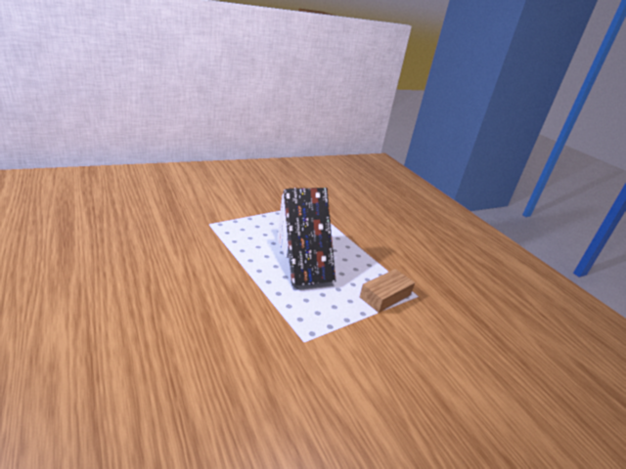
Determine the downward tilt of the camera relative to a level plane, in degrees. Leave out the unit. 31
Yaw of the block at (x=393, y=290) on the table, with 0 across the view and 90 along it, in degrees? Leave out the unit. 40
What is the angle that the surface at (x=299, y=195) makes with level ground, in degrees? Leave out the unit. 52
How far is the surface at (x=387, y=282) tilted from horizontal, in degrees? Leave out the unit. 0
